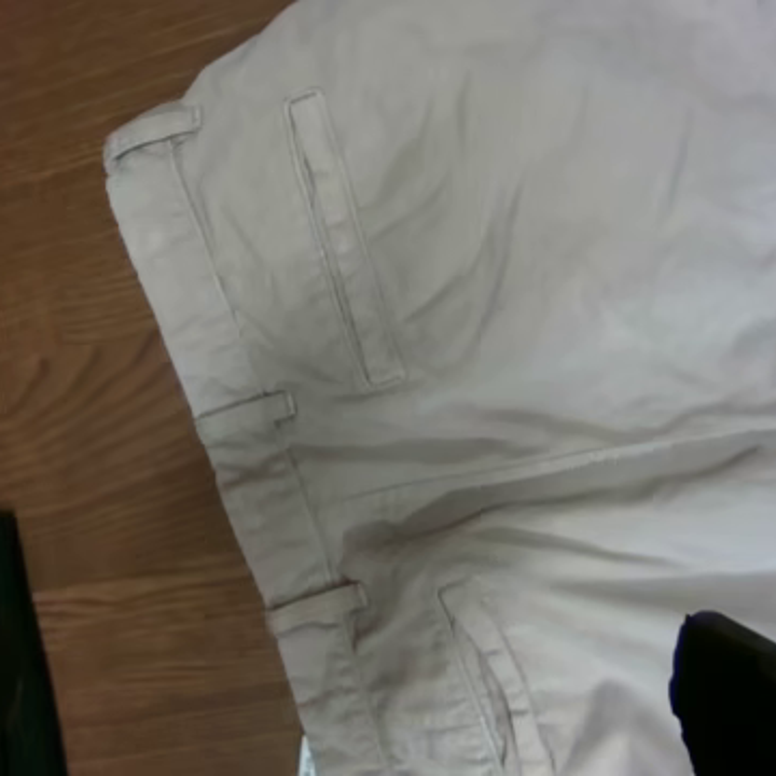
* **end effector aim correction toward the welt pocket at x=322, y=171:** 11 mm left, then 17 mm up.
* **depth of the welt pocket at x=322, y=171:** 345 mm.
